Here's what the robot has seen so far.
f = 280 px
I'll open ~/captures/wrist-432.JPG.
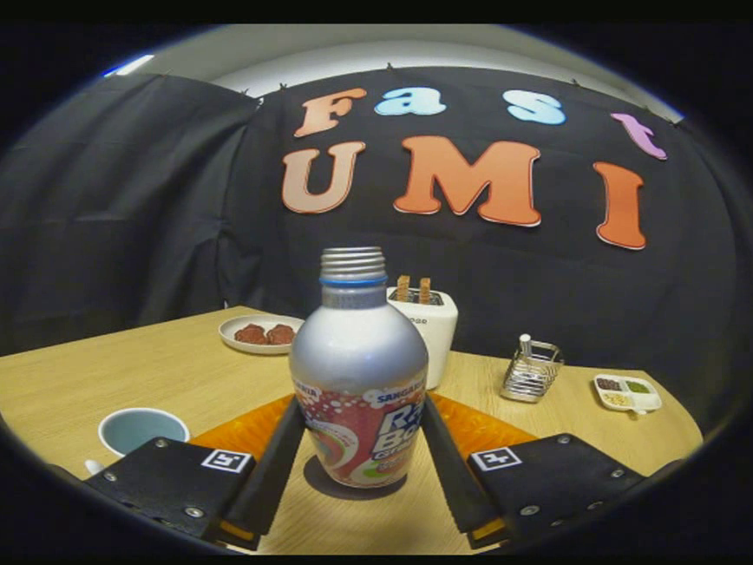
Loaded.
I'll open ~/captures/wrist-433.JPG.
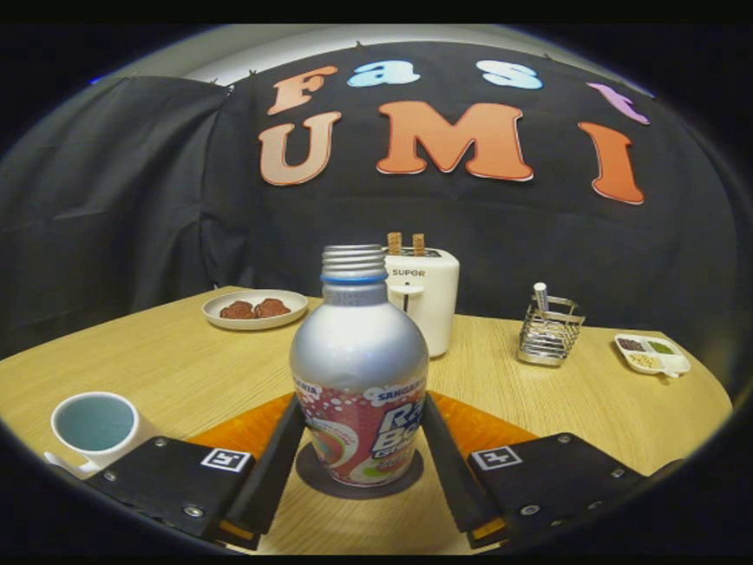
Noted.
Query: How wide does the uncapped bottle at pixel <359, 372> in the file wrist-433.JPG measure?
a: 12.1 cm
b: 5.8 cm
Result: b
